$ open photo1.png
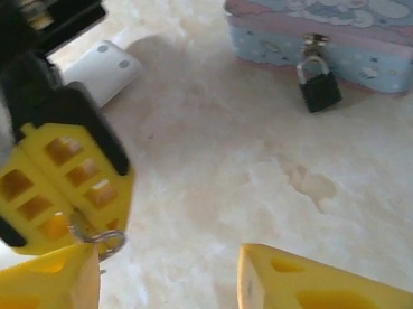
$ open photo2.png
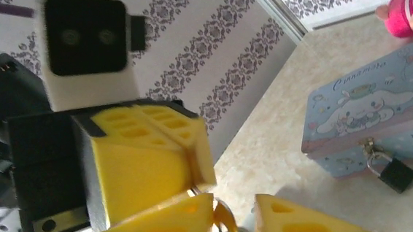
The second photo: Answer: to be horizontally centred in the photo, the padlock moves left.
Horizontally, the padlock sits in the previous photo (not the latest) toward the right.
